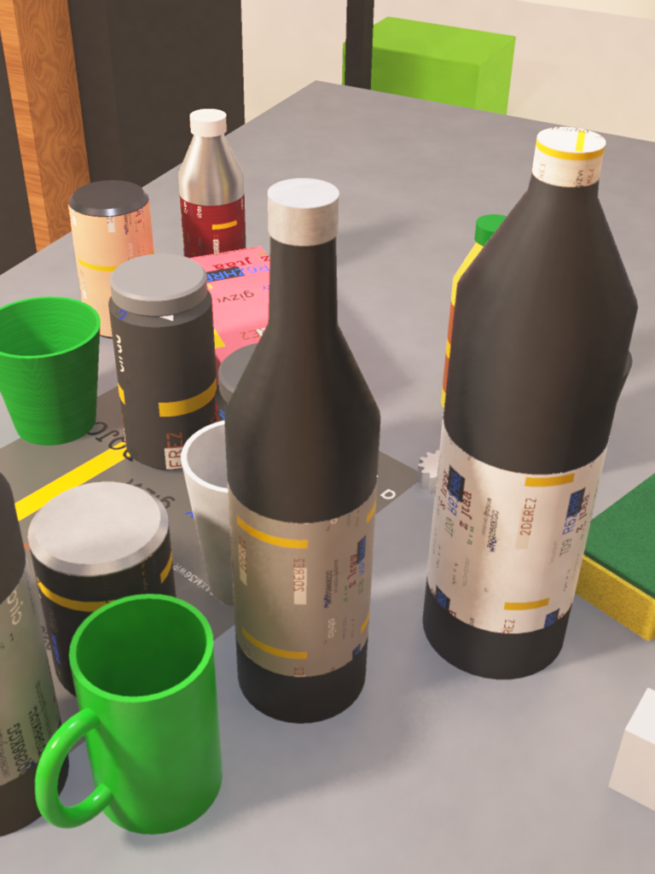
Looking through the camera, the jar near column 163, row 355 is about 701 mm away.
Looking through the camera, the can near column 107, row 237 is about 850 mm away.
The z-distance from the camera to the mug near column 140, row 737 is 484 mm.
The point at column 160, row 275 and the point at column 132, row 701 differ in depth, and the closer of them is the point at column 132, row 701.
As the crow flies, the bottle near column 211, row 189 to the mug near column 140, row 737 is 535 mm.
